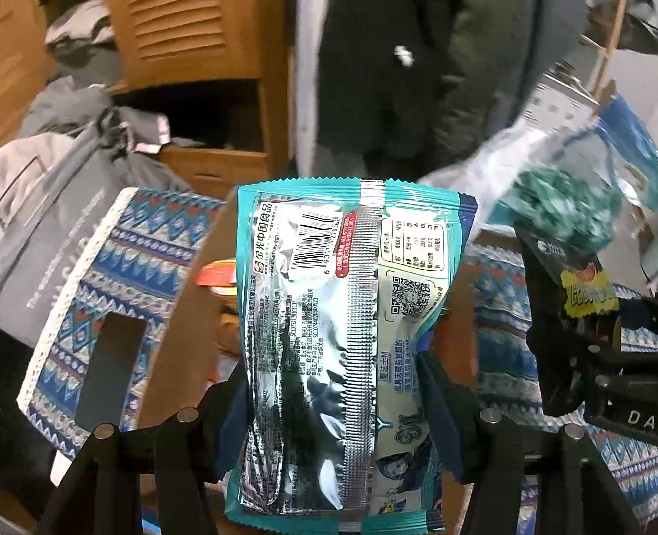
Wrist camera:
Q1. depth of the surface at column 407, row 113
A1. 479 millimetres.

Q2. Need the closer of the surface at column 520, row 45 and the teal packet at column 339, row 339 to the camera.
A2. The teal packet at column 339, row 339, by the look of it.

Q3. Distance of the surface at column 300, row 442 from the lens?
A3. It's about 88 millimetres away.

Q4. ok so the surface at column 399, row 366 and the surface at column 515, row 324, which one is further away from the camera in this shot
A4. The surface at column 515, row 324 is further.

